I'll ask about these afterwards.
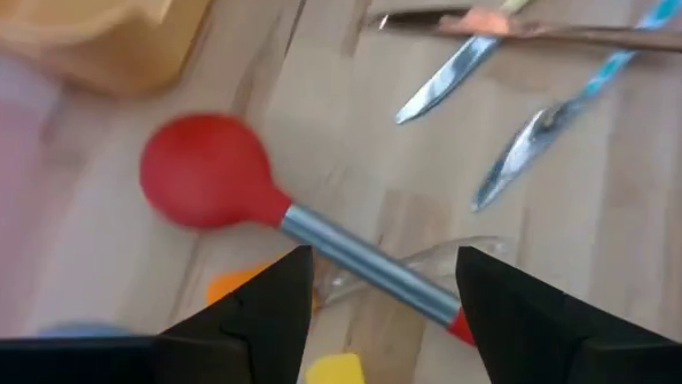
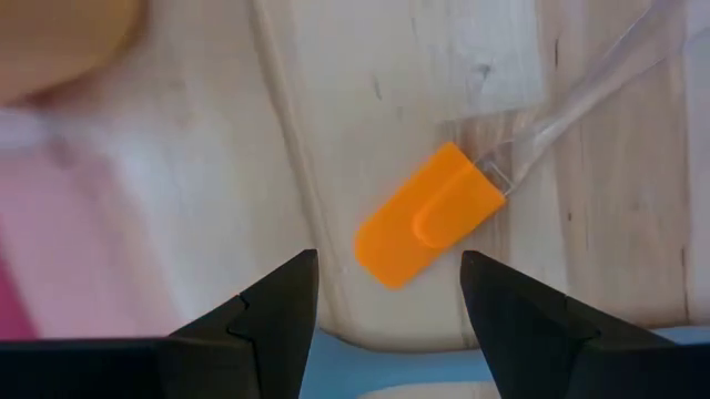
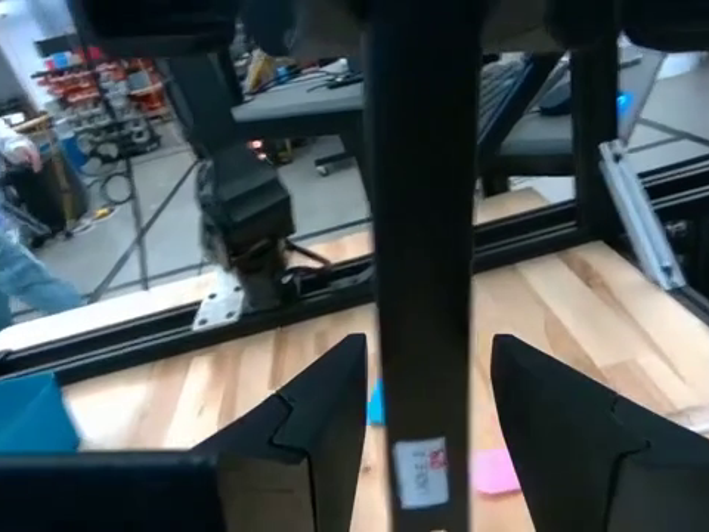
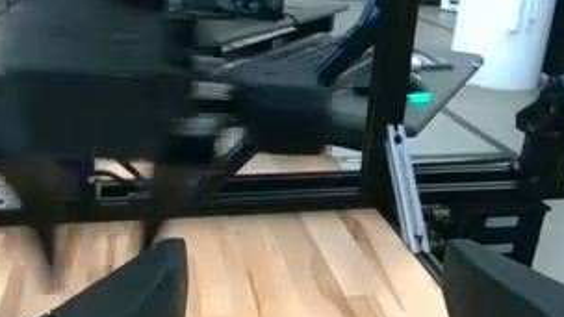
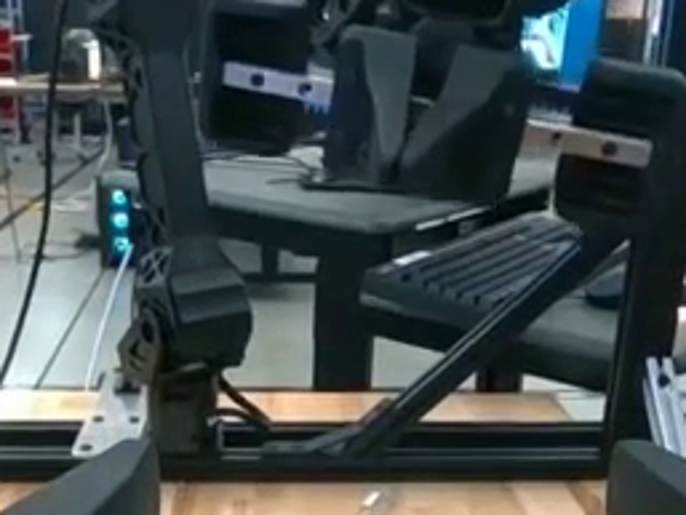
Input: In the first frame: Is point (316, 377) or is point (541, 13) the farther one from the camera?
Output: Point (541, 13) is more distant.
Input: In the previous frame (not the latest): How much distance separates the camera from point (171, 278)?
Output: Its depth is about 9.0 cm.
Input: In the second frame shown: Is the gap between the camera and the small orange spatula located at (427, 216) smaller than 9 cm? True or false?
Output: false
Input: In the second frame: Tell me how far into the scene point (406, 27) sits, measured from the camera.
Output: It's roughly 13.2 cm from the lens.
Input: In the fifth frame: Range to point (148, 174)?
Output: Estimated at 62.9 cm.
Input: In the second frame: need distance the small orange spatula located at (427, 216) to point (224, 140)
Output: Approximately 9.1 cm.
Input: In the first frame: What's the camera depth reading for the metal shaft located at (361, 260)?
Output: Approximately 19.3 cm.
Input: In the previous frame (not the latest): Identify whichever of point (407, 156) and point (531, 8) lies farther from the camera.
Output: I'd go with point (531, 8).
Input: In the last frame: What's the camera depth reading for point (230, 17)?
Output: Approximately 34.8 cm.
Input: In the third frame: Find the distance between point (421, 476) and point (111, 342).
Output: Somewhere around 54.3 cm.
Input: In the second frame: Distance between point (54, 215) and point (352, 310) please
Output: About 15.6 cm apart.
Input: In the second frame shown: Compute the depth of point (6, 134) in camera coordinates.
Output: 17.2 cm.
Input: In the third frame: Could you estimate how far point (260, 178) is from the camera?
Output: Maybe 45.6 cm.
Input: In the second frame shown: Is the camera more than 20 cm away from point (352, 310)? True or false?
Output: false
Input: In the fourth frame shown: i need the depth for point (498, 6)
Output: 372.9 cm.
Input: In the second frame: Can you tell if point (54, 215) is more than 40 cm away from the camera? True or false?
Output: false
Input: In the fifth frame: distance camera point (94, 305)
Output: It's about 350.3 cm away.
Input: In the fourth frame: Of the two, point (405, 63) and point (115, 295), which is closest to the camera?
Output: Point (115, 295), I think.
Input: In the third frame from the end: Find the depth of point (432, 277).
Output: About 8.6 cm.
